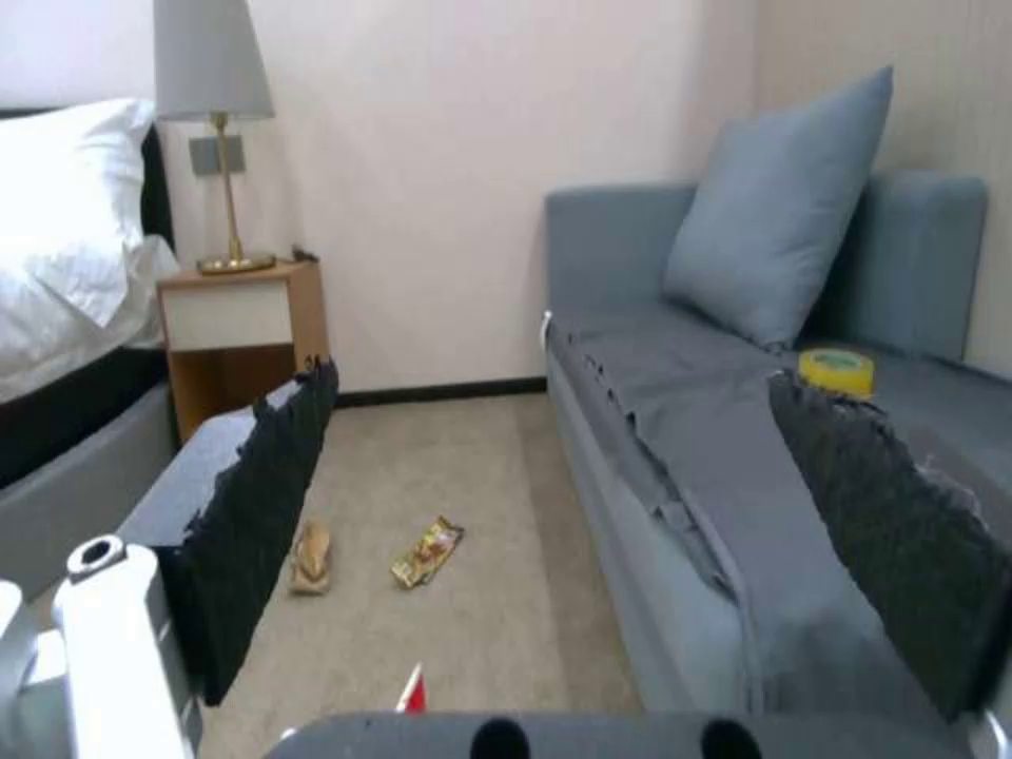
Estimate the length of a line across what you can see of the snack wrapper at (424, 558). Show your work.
Real size ≈ 19.2 cm
Edges: (400, 583), (457, 526)
Apparent size = √((457 - 400)² + (583 - 526)²) = 81 px
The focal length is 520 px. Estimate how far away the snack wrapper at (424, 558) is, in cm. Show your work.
Distance from the camera = focal length × real size / apparent size = 520 × 19.2 / 81 = 123.3 cm
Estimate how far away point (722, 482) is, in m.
0.673
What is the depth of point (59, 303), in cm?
118.0
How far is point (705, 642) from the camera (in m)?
0.517
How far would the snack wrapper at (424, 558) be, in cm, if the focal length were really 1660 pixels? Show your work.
Distance from the camera = focal length × real size / apparent size = 1660 × 19.2 / 81 = 393.5 cm
